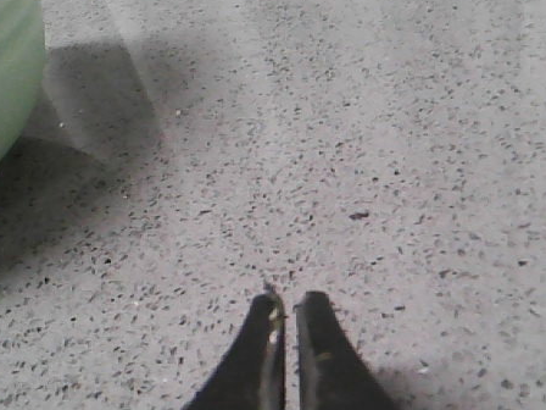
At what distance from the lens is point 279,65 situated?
277mm

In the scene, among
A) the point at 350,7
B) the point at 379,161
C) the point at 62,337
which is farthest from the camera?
the point at 350,7

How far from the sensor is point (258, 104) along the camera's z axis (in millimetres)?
256

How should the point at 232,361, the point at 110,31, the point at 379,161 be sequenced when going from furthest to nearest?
1. the point at 110,31
2. the point at 379,161
3. the point at 232,361

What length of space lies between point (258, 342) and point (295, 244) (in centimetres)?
9.4

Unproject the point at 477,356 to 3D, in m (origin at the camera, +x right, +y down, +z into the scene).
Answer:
(0.049, 0.036, 0.145)

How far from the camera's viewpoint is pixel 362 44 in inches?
10.75

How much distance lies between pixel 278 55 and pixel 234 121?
0.05 meters

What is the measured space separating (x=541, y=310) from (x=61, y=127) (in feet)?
0.72

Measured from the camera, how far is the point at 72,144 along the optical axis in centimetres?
26.7

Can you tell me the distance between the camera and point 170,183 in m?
0.23

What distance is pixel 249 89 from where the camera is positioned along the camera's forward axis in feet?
0.88

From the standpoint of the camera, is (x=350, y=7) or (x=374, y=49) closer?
(x=374, y=49)

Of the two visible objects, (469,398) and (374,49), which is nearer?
(469,398)

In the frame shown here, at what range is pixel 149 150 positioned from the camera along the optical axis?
24.8cm

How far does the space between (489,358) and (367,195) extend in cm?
6.8

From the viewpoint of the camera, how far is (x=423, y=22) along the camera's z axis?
0.904ft

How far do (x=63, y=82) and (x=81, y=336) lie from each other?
0.18 m

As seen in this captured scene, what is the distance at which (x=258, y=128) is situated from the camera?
0.791 feet

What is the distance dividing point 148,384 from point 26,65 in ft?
0.42

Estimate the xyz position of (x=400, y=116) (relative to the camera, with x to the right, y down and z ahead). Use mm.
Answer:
(48, -34, 225)

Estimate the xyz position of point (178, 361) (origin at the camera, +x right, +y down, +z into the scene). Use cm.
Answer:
(-2.6, 4.2, 16.5)

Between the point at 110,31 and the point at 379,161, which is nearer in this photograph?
the point at 379,161
